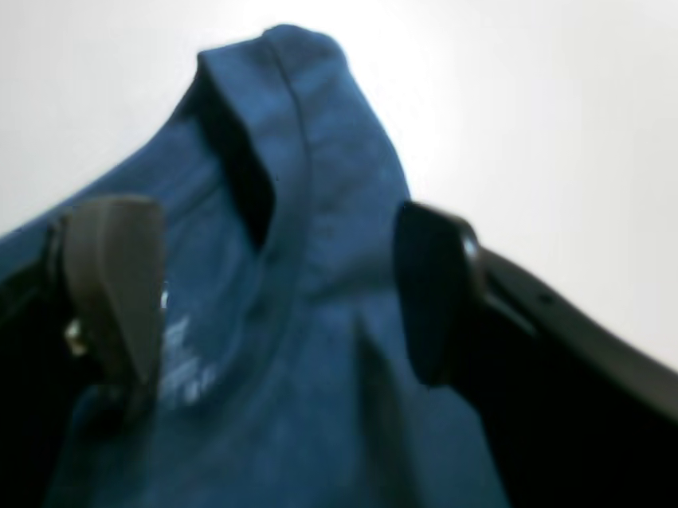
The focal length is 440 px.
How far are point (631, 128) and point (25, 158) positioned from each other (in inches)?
9.89

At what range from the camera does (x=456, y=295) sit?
80 millimetres

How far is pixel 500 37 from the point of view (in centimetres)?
20.3

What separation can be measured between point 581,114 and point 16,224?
0.235 m

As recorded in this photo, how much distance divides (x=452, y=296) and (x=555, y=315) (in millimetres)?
16

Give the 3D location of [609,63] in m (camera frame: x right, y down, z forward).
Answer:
(0.117, -0.084, 0.212)

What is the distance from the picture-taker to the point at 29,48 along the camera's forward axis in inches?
6.29

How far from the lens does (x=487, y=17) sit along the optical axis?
204 millimetres

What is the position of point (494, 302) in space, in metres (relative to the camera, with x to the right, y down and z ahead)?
(0.025, 0.008, 0.076)

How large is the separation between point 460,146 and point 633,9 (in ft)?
0.367

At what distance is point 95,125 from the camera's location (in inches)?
6.33

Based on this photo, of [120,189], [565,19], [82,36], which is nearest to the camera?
[120,189]

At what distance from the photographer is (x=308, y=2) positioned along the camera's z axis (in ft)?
0.616

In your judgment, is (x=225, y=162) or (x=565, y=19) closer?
(x=225, y=162)

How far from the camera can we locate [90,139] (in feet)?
0.524

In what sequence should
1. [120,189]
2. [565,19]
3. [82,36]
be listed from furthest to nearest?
[565,19] → [82,36] → [120,189]

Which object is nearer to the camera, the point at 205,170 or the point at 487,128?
the point at 205,170

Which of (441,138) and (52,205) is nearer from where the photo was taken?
(52,205)

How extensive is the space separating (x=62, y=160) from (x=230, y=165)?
0.074 meters

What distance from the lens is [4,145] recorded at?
15.3 cm

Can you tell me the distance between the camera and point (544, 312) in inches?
2.78

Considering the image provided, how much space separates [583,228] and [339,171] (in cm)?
11.3

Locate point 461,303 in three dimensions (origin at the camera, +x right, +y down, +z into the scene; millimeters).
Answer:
(21, 9, 79)
